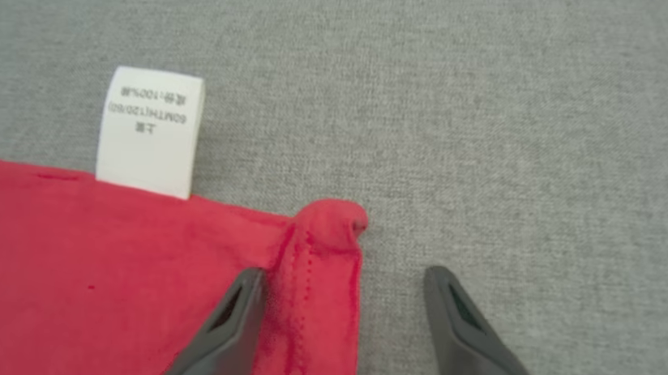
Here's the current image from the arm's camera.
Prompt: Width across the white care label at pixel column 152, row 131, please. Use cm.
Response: 2.6 cm

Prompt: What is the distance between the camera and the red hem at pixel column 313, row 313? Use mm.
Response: 95 mm

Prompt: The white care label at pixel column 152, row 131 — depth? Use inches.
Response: 4.2 in

